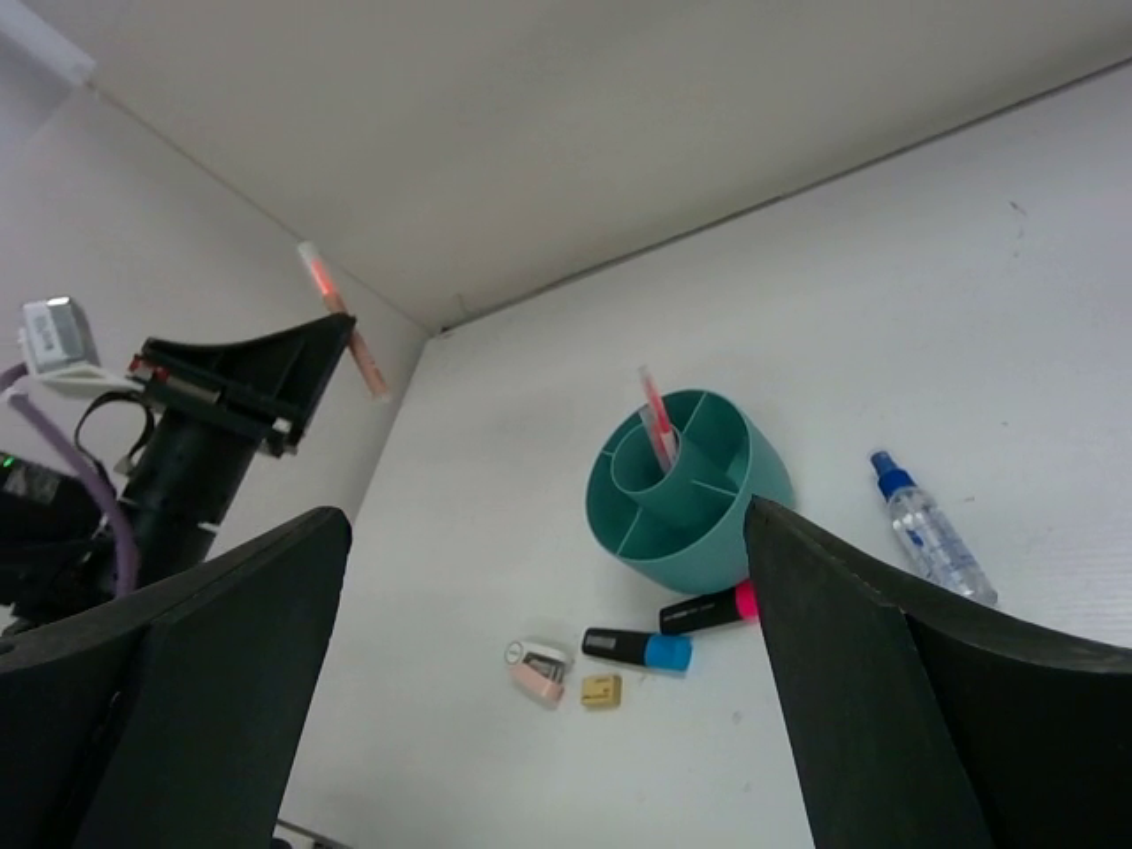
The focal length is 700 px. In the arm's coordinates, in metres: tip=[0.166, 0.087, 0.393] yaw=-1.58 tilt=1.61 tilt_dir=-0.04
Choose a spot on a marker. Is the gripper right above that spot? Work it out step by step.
Marker: pixel (627, 646)
Spot straight below the gripper: (1008, 840)
Offset right in the image: about -0.219 m
Offset up in the image: about 0.167 m
Image right, in the arm's axes = (cos(yaw), sin(yaw)) = (cos(-1.58), sin(-1.58)) = (-0.009, -1.000)
Image up, in the arm's axes = (-sin(yaw), cos(yaw)) = (1.000, -0.009)
Move = offset right * image right + offset up * image up = -0.219 * (-0.009, -1.000) + 0.167 * (1.000, -0.009) = (0.169, 0.217) m
New position = tip + move = (0.166, 0.087) + (0.169, 0.217) = (0.335, 0.304) m
Distance to move = sqrt(0.169^2 + 0.217^2) = 0.275 m
Lined up (within 0.02 m)? 0.275 >= 0.02, so no
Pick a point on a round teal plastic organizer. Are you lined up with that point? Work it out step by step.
Round teal plastic organizer: pixel (669, 526)
Spot straight below the gripper: (1008, 840)
Offset right in the image: about -0.139 m
Offset up in the image: about 0.224 m
Image right, in the arm's axes = (cos(yaw), sin(yaw)) = (cos(-1.58), sin(-1.58)) = (-0.009, -1.000)
Image up, in the arm's axes = (-sin(yaw), cos(yaw)) = (1.000, -0.009)
Move = offset right * image right + offset up * image up = -0.139 * (-0.009, -1.000) + 0.224 * (1.000, -0.009) = (0.225, 0.137) m
New position = tip + move = (0.166, 0.087) + (0.225, 0.137) = (0.391, 0.224) m
Distance to move = sqrt(0.225^2 + 0.137^2) = 0.263 m
Lined up (within 0.02 m)? 0.263 >= 0.02, so no
